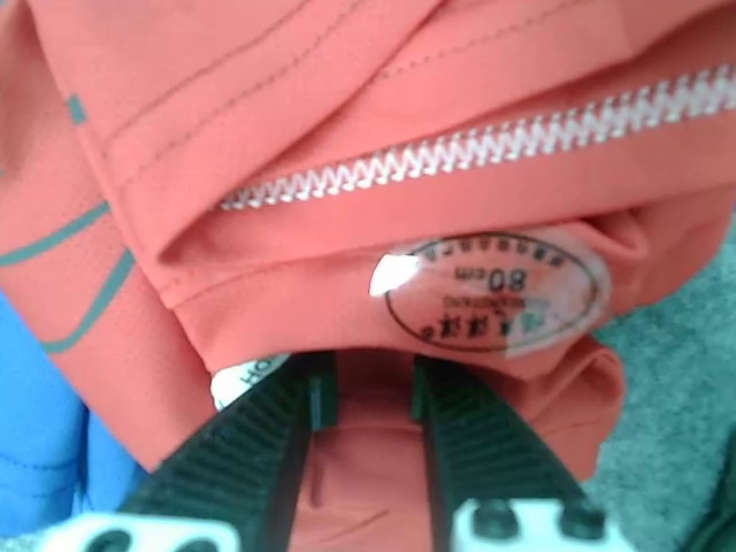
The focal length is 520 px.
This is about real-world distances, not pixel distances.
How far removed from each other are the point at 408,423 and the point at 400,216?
0.197 ft

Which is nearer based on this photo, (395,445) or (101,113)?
(101,113)

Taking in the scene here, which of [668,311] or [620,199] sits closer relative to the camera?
[620,199]

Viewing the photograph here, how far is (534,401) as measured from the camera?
0.392ft

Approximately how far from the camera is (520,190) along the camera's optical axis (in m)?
0.084

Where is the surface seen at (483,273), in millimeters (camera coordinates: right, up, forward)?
(22, 0, 92)

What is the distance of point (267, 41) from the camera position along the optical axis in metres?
0.083

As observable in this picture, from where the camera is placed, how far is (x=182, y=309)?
10.4cm

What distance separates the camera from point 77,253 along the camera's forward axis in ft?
0.347

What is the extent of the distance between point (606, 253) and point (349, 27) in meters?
0.058

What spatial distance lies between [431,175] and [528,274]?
0.025m

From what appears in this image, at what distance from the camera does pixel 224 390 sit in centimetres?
11.9

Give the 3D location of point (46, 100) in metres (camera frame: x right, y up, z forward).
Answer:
(-0.058, 0.032, 0.098)

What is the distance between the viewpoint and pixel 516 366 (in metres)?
0.106

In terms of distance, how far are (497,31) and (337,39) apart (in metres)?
0.024

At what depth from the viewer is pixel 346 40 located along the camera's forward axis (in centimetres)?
8.2

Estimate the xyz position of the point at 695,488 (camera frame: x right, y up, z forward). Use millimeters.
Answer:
(101, -64, 157)

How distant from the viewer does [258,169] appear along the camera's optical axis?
0.085 metres

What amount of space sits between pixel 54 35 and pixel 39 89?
0.013 m

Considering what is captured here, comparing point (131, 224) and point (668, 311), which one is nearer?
point (131, 224)

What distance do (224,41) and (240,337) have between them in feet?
0.179
